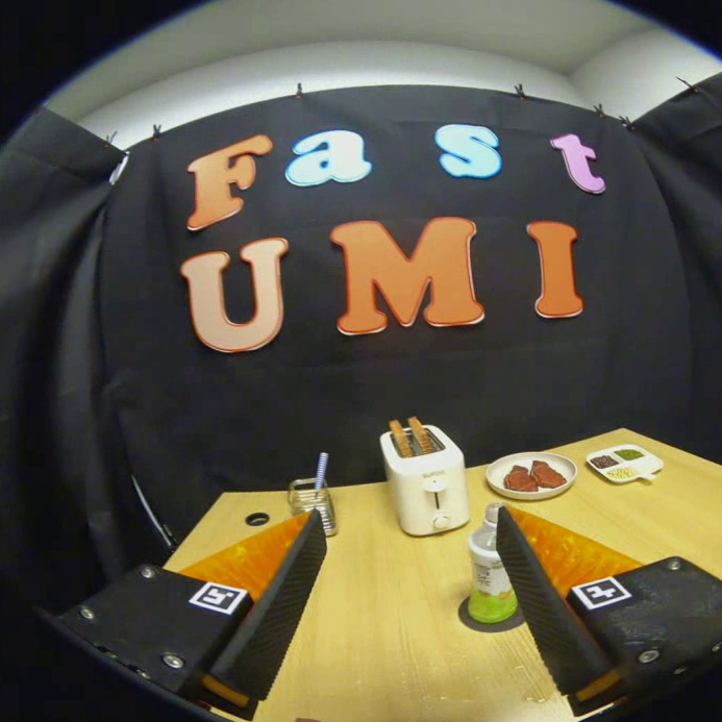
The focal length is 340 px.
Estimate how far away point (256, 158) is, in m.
0.68
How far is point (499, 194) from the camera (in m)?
0.78
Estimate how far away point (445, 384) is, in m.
0.79
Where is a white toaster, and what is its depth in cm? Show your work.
Location: (427, 476)
Edges: (389, 487), (465, 472)
Apparent span = √((465 − 389)² + (487 − 472)²) = 77 px
Real span ≈ 12.4 cm
Depth = focal length × real span / apparent span = 340 × 12.4 / 77 = 54.8 cm
